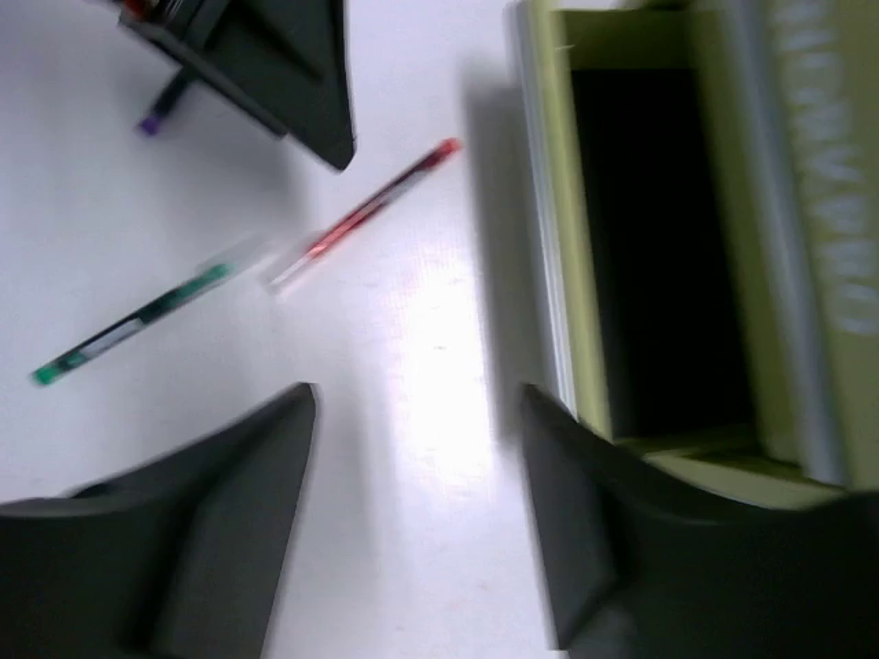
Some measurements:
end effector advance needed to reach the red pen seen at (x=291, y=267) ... 14.8 cm
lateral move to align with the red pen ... 8.1 cm to the left
